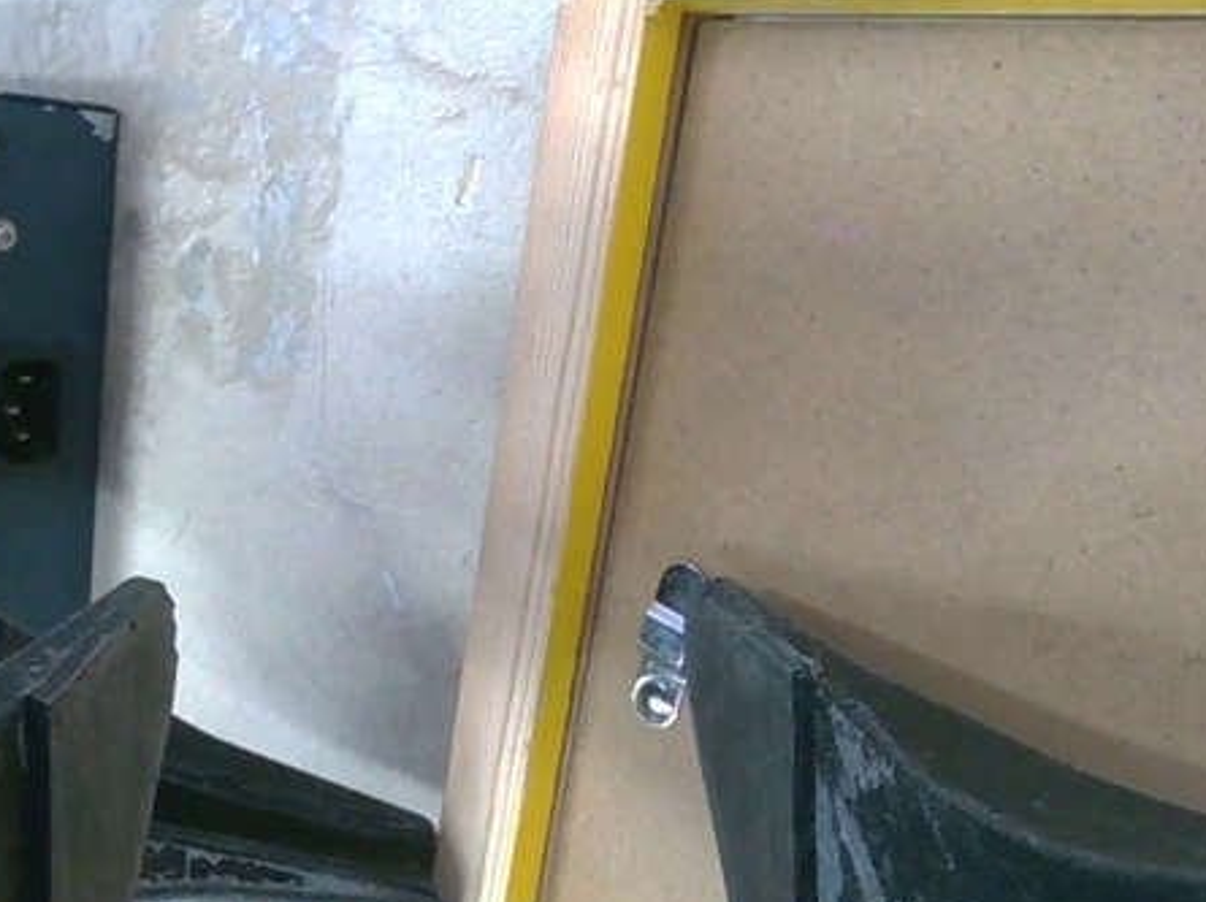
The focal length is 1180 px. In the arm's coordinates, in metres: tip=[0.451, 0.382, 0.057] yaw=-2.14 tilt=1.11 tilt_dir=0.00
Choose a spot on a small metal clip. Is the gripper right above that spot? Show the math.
Small metal clip: pixel (662, 681)
Where the gripper would land: (548, 586)
Error right in the picture ≈ 0.013 m
Error up in the picture ≈ -0.012 m
Picture right, in the arm's axes = (cos(yaw), sin(yaw)) = (cos(-2.14), sin(-2.14)) = (-0.539, -0.842)
Picture up, in the arm's axes = (-sin(yaw), cos(yaw)) = (0.842, -0.539)
Move = error right * picture right + error up * picture up = 0.013 * (-0.539, -0.842) + (-0.012) * (0.842, -0.539) = (-0.017, -0.004) m
Goal = tip + move = (0.451, 0.382) + (-0.017, -0.004) = (0.434, 0.378) m
Length of the move = sqrt((-0.017)^2 + (-0.004)^2) = 0.017 m
Lined up (within 0.02 m)? 0.017 < 0.02, so yes
